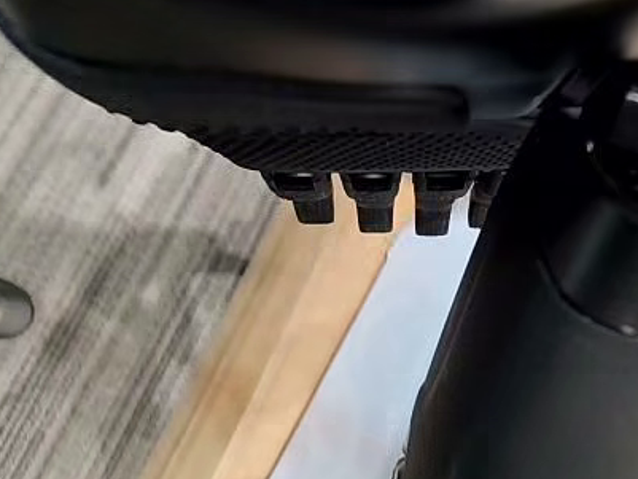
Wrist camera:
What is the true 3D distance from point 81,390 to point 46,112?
~30.8 cm
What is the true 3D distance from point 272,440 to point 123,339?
~22.7 cm
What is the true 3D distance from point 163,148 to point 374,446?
~43.4 cm
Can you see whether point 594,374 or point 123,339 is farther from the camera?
Point 123,339
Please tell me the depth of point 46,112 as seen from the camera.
~59.2 cm
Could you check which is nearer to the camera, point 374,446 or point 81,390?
Point 374,446
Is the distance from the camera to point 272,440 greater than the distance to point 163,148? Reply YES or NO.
NO
